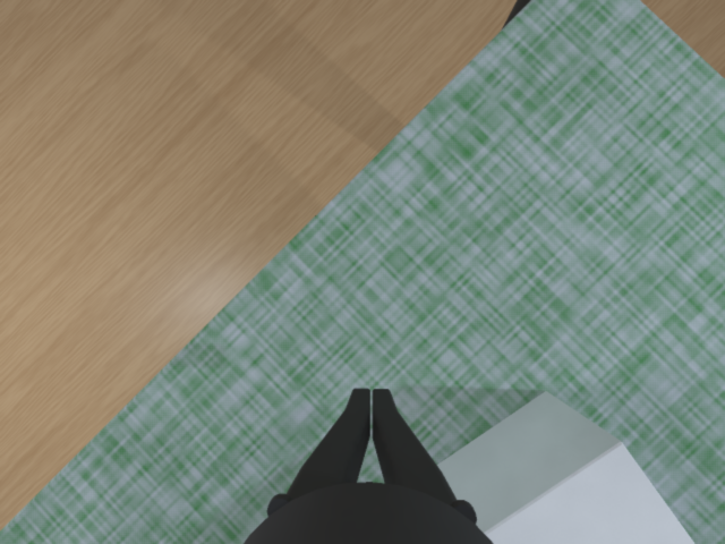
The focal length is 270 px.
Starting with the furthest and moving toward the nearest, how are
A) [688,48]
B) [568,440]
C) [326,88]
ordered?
1. [326,88]
2. [688,48]
3. [568,440]

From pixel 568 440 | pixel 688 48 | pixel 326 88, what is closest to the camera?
pixel 568 440

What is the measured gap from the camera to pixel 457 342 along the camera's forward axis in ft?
0.655

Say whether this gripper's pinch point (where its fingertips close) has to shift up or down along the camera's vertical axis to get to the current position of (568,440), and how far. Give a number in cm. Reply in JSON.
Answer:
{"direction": "down", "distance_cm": 2.7}

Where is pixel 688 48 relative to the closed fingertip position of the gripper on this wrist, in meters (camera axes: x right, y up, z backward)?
(0.228, 0.228, -0.052)

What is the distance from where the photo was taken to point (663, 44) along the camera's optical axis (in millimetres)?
196

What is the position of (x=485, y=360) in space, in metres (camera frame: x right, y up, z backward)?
(0.089, -0.065, -0.199)

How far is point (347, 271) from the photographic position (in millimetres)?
203

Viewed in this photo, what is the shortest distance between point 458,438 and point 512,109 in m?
0.242

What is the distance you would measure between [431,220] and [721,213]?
0.204 meters

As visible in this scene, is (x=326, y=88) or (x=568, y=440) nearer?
(x=568, y=440)

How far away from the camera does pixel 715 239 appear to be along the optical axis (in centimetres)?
19.4

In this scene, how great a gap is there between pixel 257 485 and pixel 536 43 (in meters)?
0.384

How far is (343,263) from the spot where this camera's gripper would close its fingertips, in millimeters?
97

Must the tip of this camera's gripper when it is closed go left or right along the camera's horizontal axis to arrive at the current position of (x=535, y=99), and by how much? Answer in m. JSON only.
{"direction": "right", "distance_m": 0.121}

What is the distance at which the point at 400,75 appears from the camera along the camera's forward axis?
2.831ft

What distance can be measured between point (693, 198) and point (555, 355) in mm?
148

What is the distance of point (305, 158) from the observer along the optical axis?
87.2 cm

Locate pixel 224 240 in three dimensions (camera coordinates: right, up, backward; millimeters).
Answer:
(-442, 100, -879)

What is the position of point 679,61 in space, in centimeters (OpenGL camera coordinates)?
(22.6, 15.0, -19.6)

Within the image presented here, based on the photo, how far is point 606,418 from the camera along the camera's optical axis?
7.70 inches

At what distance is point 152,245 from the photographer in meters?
0.887

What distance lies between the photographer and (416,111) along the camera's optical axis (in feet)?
2.822

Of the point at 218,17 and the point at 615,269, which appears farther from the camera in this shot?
the point at 218,17

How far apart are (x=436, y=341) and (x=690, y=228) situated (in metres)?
0.197

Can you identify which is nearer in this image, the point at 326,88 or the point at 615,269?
the point at 615,269

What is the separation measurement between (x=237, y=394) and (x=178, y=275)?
0.846m
